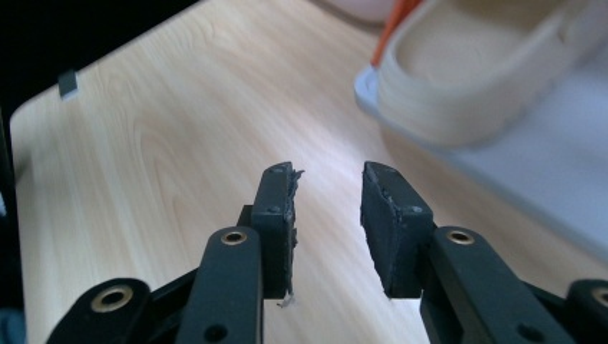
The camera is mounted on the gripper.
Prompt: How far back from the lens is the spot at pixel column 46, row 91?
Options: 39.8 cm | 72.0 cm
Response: 39.8 cm

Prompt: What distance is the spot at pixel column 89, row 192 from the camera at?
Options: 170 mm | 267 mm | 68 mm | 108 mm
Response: 267 mm

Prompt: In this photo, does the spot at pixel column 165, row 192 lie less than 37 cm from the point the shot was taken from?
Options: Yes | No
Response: Yes

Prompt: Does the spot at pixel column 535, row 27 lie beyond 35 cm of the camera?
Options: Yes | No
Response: No

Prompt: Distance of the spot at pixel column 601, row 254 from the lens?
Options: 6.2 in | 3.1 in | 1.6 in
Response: 6.2 in

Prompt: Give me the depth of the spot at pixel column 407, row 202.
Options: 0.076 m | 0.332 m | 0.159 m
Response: 0.076 m

